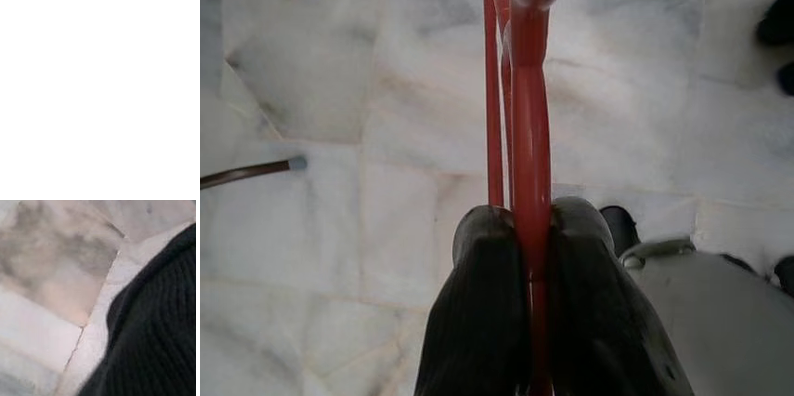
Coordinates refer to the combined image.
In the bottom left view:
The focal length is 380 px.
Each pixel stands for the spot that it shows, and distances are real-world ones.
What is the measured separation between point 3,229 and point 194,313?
37.25 inches

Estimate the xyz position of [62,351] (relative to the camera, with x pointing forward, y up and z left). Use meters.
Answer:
(0.792, -0.113, 0.071)

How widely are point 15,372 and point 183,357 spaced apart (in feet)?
2.458

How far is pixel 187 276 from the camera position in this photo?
0.066 metres

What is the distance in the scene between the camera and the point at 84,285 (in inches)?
34.42

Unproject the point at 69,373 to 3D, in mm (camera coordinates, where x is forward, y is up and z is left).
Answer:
(769, -153, 56)

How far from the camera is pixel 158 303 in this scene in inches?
2.51

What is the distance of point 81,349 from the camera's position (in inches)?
31.32

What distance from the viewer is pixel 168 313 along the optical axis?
0.061 m

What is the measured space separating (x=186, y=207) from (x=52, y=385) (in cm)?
58.6

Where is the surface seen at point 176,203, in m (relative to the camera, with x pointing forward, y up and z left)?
(1.011, 0.259, -0.215)

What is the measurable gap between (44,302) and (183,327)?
80.5 cm

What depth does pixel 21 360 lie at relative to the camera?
0.783 metres

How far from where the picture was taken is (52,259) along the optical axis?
35.87 inches

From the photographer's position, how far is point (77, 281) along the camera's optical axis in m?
0.881

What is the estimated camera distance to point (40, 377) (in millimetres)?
766
